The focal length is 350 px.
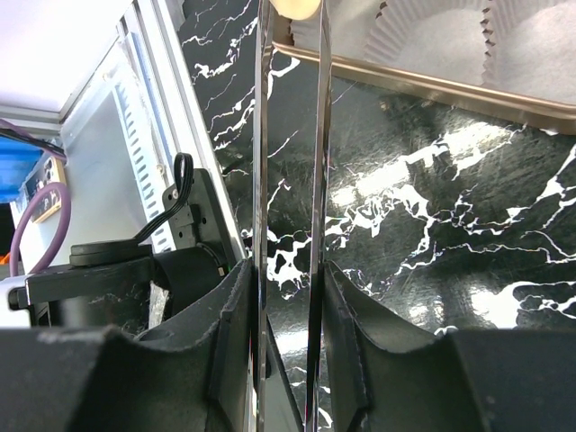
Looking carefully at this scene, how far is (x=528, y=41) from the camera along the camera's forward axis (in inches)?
6.83

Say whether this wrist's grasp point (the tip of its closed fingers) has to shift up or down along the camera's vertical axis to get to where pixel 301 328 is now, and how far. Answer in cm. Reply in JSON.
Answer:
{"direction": "down", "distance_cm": 6.8}

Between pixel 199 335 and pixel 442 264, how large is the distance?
179mm

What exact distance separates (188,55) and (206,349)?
1.113ft

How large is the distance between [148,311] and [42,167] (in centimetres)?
46.1

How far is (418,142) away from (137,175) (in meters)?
0.316

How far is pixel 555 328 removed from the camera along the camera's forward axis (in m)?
0.181

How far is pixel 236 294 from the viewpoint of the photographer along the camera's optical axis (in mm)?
99

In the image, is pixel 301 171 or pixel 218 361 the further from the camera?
pixel 301 171

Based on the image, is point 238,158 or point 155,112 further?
point 155,112

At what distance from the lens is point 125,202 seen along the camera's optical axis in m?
0.422

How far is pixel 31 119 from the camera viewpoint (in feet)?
1.643

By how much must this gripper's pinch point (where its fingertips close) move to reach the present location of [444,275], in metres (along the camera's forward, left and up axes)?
(0.063, -0.094, -0.014)

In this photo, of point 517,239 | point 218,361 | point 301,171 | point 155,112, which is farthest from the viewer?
point 155,112

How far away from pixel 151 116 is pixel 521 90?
1.097 feet

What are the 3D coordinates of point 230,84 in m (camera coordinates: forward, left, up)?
(0.305, 0.053, 0.118)

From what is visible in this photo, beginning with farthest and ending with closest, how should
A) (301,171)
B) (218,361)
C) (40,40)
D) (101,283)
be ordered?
(40,40), (301,171), (101,283), (218,361)

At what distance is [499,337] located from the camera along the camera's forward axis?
0.033 meters

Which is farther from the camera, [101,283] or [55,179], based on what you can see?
[55,179]

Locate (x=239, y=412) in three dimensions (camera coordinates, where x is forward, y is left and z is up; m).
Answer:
(0.095, 0.014, -0.053)

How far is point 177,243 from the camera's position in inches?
13.82

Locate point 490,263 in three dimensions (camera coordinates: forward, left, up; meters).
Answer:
(0.196, -0.112, -0.024)

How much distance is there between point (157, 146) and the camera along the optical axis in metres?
0.372

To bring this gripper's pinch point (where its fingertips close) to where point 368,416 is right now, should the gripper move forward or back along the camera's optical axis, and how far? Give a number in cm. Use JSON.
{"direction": "back", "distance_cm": 8.5}

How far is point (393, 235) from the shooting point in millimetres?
229

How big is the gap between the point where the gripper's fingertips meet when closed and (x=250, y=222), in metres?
0.160

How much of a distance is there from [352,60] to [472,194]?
10.0cm
